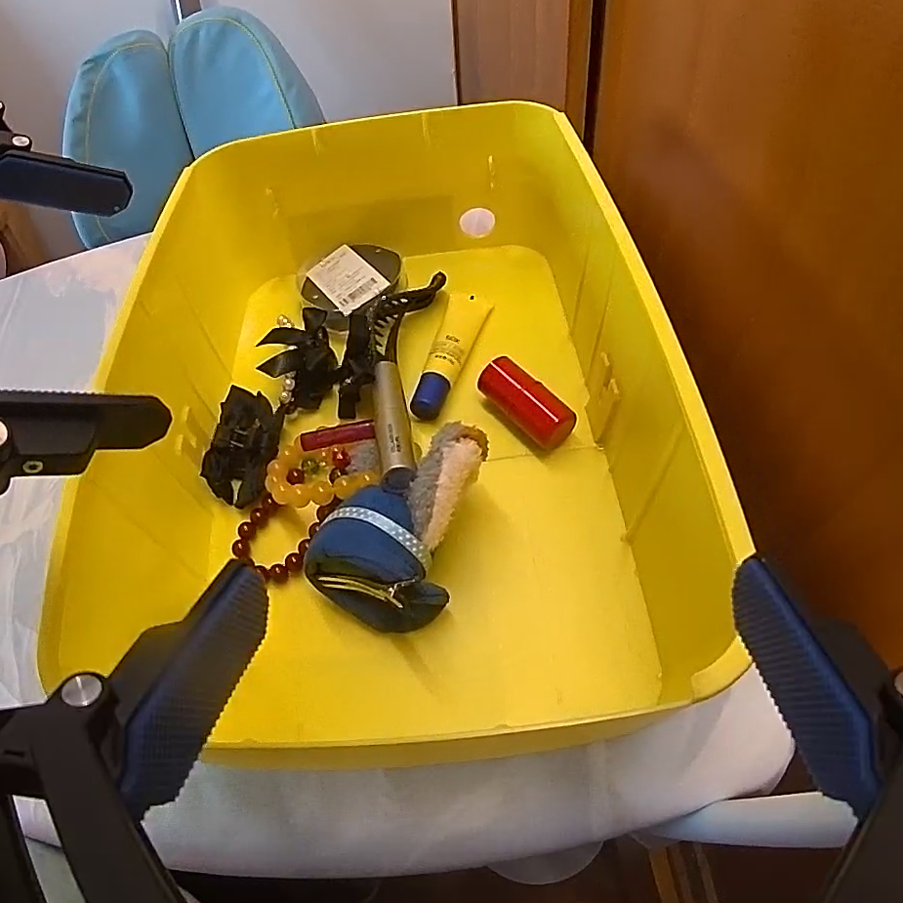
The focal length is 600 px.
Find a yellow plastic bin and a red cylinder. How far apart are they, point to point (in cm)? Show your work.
Yellow plastic bin: at (595, 214), depth ≈ 27.6 cm
Red cylinder: at (526, 402), depth ≈ 31.2 cm
Gap across the image ≈ 9.6 cm
Depth gap = 31.2 - 27.6 = 3.6 cm
Distance = √(gap across the image² + depth gap²) = √(9.6² + 3.6²) = 10.3 cm
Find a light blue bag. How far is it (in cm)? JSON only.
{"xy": [204, 87], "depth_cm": 71.4}
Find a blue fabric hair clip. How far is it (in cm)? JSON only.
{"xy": [365, 560], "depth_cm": 23.3}
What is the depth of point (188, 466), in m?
0.28
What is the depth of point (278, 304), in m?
0.40
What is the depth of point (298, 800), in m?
0.21
